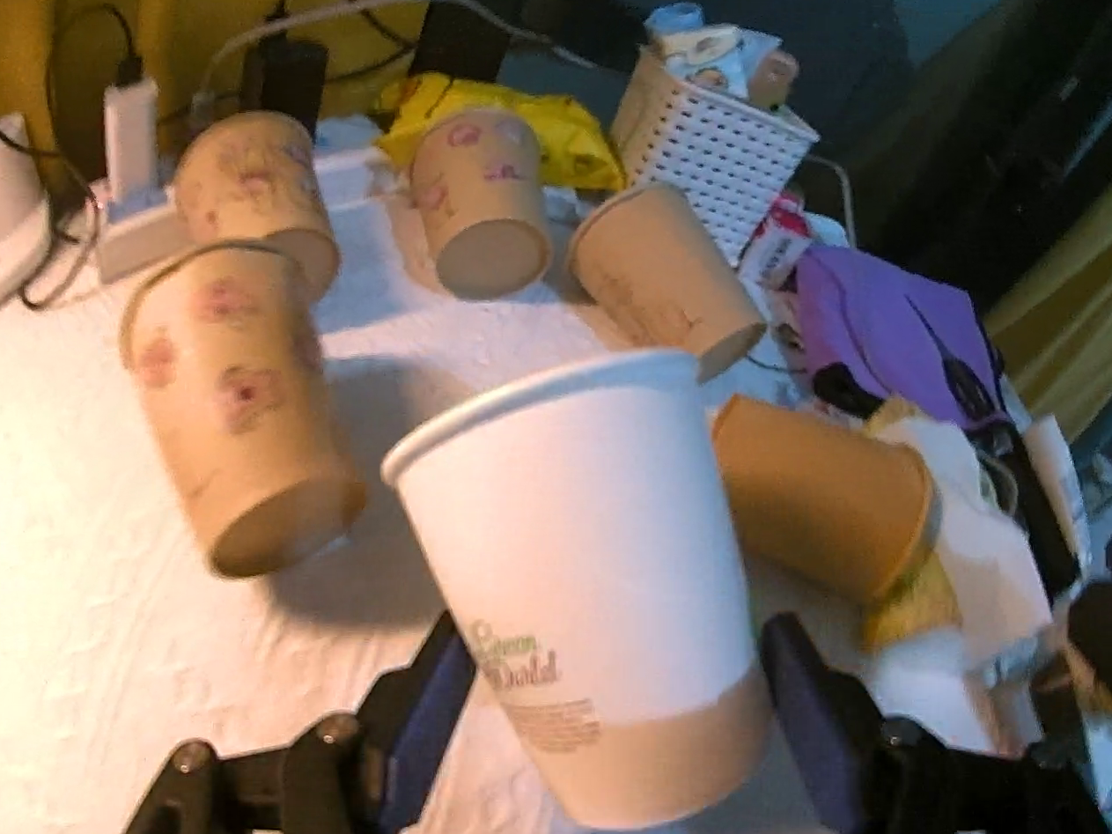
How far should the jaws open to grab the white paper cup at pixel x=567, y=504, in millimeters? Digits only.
56
